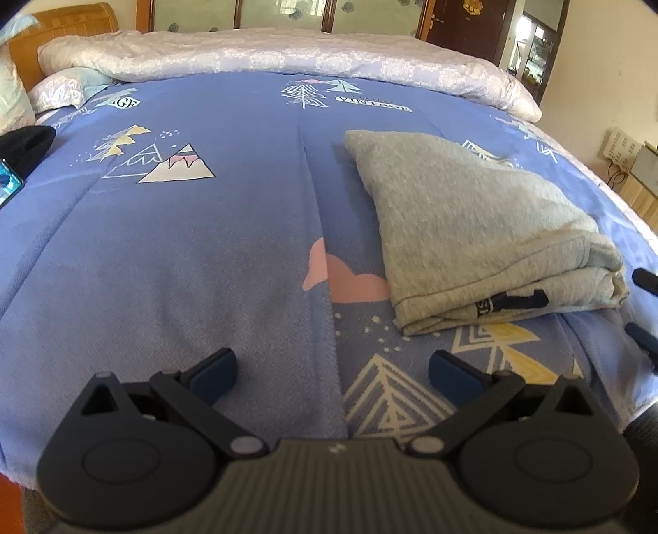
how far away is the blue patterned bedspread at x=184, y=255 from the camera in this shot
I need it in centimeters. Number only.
19.8
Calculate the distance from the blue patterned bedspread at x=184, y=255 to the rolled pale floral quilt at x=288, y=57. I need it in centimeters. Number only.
80.7
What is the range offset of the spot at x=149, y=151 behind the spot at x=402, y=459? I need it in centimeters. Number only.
26.7
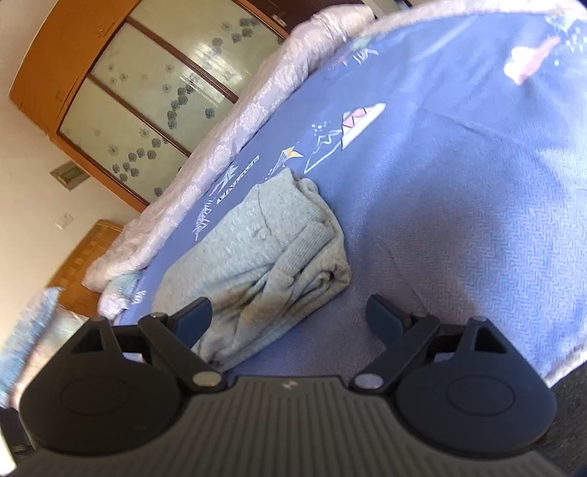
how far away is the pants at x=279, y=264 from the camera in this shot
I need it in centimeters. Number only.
20.0
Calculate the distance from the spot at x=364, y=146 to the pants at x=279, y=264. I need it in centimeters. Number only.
17.9
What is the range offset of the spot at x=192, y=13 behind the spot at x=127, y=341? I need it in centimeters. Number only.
152.3
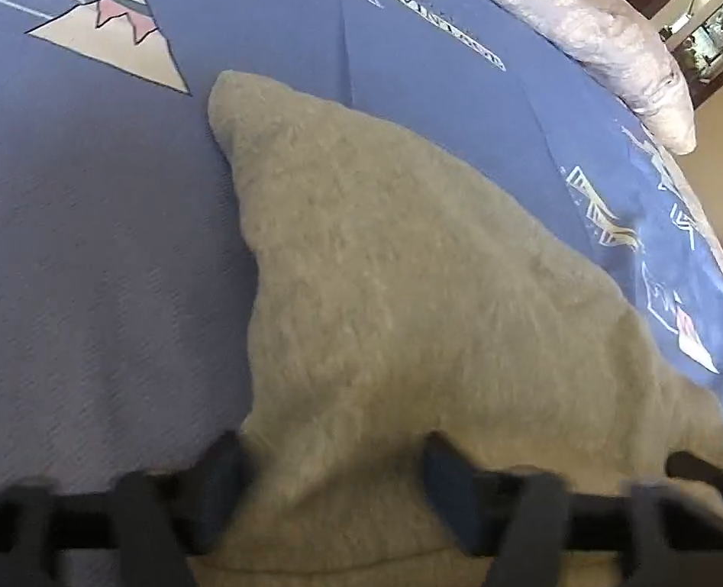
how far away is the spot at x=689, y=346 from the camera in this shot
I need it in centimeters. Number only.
51.5
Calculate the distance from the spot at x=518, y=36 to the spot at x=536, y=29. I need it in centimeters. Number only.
13.0
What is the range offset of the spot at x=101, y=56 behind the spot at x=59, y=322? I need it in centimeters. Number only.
8.9
